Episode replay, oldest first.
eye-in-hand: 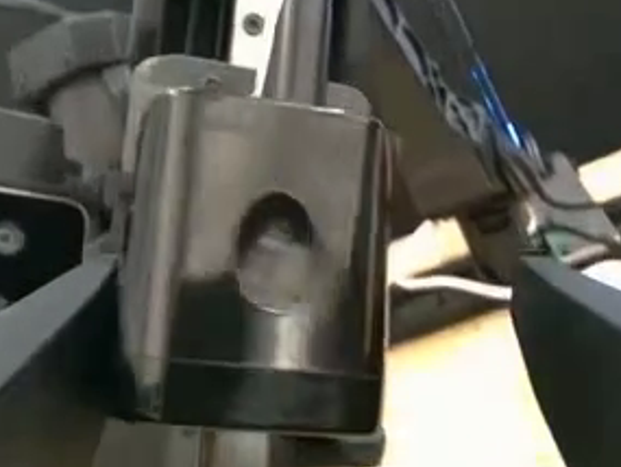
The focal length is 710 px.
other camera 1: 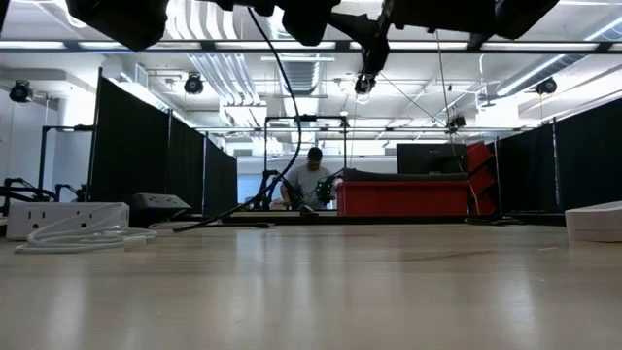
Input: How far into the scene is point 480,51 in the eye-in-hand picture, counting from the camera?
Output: 4.7 feet
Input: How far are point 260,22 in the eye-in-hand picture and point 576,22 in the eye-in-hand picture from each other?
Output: 4.4 feet
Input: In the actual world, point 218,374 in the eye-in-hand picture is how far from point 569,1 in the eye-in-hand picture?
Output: 4.8 feet
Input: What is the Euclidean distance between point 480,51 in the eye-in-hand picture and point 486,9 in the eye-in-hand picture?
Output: 0.3 feet
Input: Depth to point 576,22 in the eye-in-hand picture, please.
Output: 4.5 feet
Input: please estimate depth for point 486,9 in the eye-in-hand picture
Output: 4.6 feet
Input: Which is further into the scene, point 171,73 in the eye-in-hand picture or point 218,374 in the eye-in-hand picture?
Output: Point 171,73 in the eye-in-hand picture
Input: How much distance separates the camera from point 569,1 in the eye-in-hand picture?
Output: 4.5 feet
